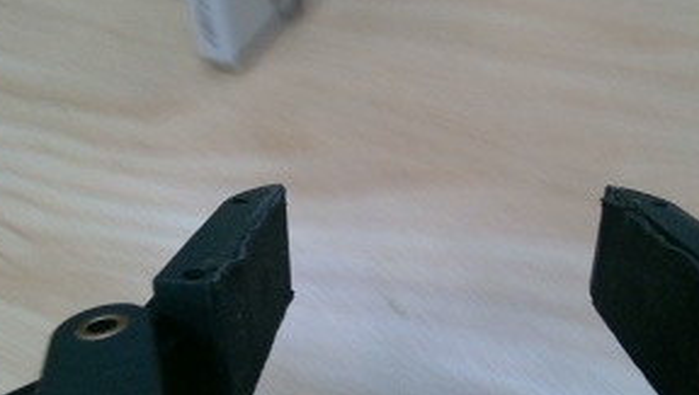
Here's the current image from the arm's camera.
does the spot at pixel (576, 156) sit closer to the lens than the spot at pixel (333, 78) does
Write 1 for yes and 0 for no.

1

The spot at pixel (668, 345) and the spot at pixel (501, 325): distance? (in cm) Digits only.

6.2

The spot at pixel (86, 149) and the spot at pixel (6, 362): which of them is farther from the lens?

spot at pixel (86, 149)

